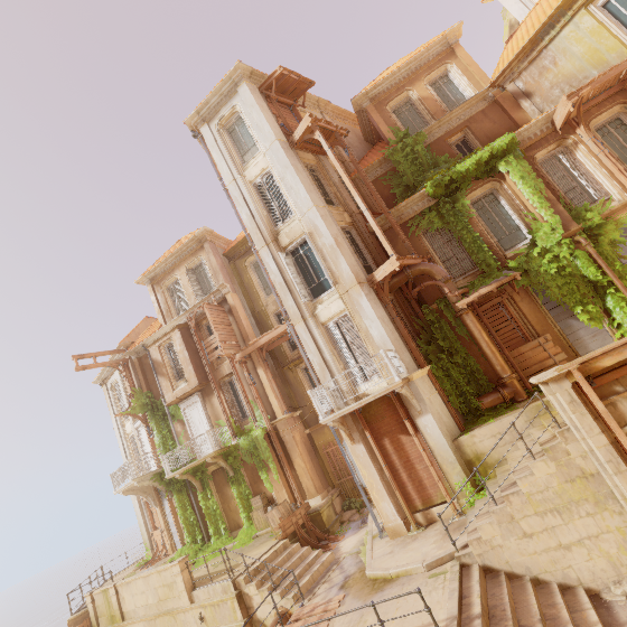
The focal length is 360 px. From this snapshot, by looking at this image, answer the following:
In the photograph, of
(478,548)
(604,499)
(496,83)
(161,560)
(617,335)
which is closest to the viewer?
(604,499)

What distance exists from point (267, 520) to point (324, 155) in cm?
1763

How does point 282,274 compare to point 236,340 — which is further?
point 236,340

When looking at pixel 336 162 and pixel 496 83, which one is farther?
pixel 496 83

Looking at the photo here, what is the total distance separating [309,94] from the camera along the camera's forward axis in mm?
19944

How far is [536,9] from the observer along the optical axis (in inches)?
674

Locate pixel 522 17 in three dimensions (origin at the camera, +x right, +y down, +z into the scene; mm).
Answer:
(14284, -20336, 24730)

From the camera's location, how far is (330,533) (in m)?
16.4

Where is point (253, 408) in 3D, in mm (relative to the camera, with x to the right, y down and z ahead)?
(-3354, 5232, 19848)

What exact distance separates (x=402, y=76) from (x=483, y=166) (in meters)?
8.36

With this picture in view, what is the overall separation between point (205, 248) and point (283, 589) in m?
17.6

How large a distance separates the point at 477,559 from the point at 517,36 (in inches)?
873

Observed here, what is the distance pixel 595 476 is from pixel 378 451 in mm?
6087

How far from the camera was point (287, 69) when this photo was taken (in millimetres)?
16663

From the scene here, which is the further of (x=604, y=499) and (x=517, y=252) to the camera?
(x=517, y=252)

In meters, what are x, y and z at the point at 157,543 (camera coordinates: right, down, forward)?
(-10.01, 14.68, 22.80)

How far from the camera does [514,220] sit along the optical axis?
48.9ft

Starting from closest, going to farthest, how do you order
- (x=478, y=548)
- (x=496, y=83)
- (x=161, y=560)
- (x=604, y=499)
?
(x=604, y=499) → (x=478, y=548) → (x=496, y=83) → (x=161, y=560)

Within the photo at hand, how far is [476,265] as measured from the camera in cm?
1497

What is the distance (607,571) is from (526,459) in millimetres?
2590

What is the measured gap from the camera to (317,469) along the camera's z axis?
18.9 metres

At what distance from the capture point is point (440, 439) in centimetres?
1189

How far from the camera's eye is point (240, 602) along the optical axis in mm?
12295
